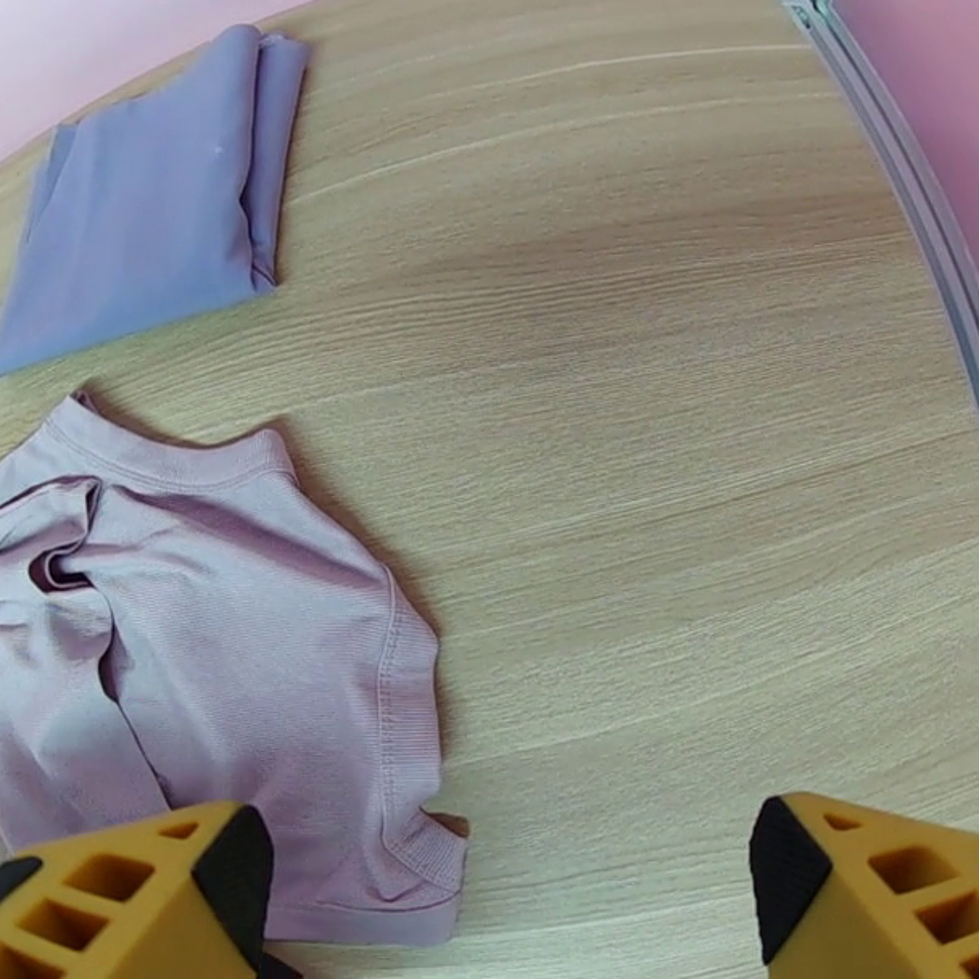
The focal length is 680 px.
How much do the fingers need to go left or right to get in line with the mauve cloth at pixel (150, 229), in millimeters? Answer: Left by 200 mm
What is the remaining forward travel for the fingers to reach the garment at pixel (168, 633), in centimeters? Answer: 19.1 cm
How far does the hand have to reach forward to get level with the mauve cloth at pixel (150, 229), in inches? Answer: 11.7 in
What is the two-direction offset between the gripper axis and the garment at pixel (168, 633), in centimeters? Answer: Left by 17.4 cm; down by 11.6 cm
